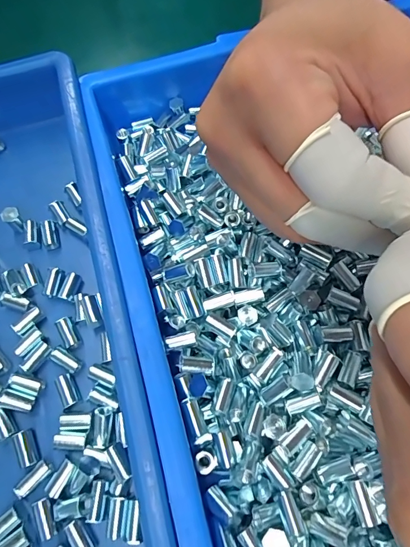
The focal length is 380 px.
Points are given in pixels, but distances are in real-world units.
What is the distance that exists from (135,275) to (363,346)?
11.8 centimetres

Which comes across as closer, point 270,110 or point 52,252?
point 270,110

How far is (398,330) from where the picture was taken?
0.085 meters

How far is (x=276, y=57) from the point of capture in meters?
0.115

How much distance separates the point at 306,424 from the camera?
18.4cm

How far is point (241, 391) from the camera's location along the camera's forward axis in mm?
198

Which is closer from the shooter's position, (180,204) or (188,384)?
(188,384)

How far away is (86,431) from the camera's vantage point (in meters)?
0.199

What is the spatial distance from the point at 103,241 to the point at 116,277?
21mm

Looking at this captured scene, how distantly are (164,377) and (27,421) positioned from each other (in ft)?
0.269

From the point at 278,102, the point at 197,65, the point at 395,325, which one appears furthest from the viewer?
the point at 197,65

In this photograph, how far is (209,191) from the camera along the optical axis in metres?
0.225

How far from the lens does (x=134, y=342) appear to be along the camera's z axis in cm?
17.9

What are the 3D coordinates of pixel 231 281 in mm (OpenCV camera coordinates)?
(15, 4, 212)

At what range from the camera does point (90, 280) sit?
231mm

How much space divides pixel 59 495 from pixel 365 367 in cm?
15.8

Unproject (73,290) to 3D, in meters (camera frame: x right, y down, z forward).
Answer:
(-0.077, 0.009, 0.226)

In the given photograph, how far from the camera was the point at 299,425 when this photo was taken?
0.607ft

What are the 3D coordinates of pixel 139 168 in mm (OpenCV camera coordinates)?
(-43, -70, 249)

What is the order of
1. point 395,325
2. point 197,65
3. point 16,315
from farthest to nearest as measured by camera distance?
point 197,65 > point 16,315 > point 395,325

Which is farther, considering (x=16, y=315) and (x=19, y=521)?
(x=16, y=315)

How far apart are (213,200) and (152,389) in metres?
0.108

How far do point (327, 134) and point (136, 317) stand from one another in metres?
0.119
